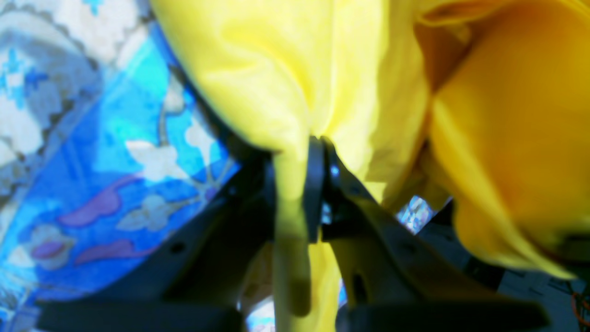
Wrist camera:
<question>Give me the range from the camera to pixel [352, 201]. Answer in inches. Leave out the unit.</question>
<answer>3.2</answer>
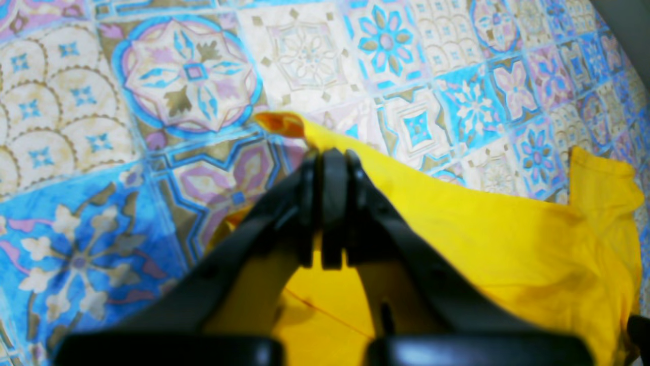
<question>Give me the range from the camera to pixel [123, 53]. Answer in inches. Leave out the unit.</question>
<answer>6.9</answer>
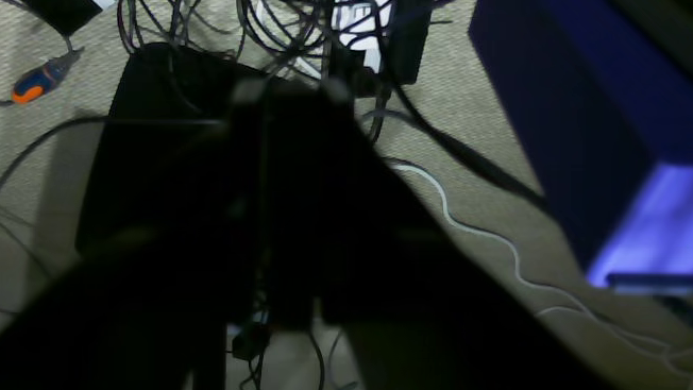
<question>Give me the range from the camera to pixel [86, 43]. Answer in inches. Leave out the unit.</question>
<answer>27.2</answer>
